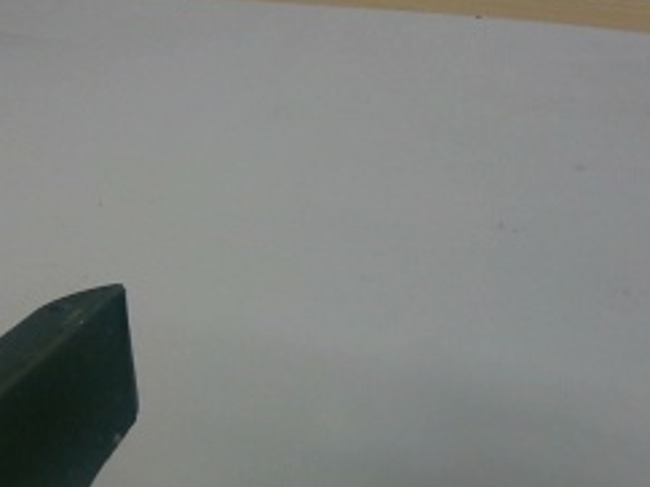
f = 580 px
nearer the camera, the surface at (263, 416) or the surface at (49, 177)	The surface at (263, 416).
